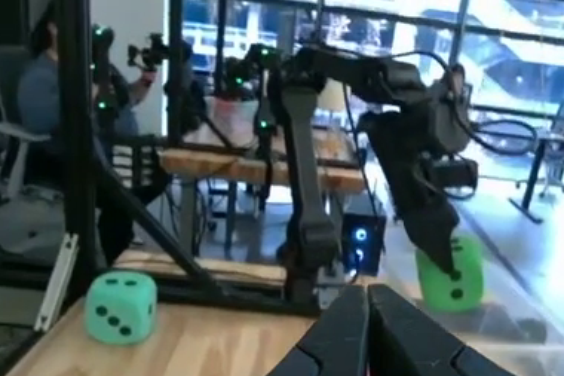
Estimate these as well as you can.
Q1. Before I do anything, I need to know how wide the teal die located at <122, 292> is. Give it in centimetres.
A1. 9.4 cm

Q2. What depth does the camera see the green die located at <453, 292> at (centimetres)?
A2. Looks like 64.3 cm.

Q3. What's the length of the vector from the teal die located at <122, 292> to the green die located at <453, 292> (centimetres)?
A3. 45.4 cm or so.

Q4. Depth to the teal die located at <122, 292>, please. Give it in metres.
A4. 0.668 m, roughly.

